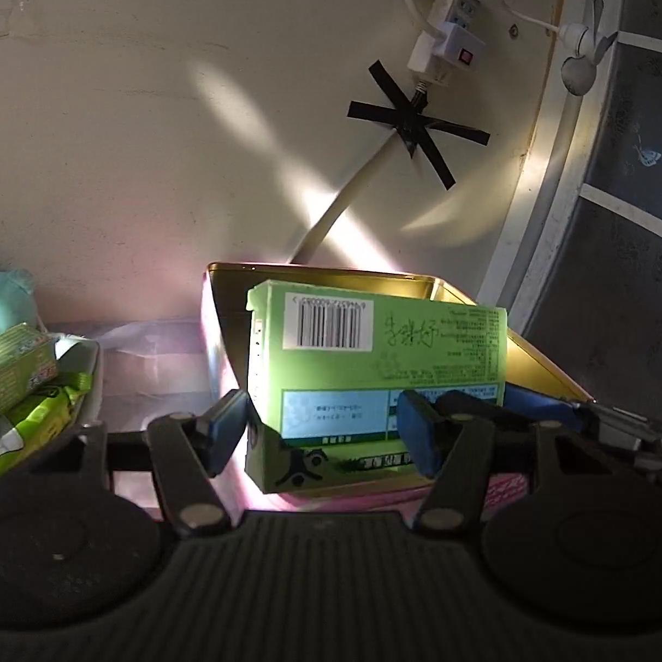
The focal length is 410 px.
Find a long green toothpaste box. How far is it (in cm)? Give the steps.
Pixel: (332, 357)
Opposite edges: (375, 480), (377, 294)
Apparent span = √((377 − 375)² + (480 − 294)²) = 186 px
Real span ≈ 7.1 cm
Depth = focal length × real span ÷ apparent span = 410 × 7.1 ÷ 186 = 15.7 cm
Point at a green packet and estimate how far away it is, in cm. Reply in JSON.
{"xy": [41, 414], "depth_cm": 19.9}
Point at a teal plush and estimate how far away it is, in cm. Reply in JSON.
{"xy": [2, 303], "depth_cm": 27.4}
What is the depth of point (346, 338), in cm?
14.5
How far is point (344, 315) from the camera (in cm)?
14.5
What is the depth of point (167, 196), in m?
0.366
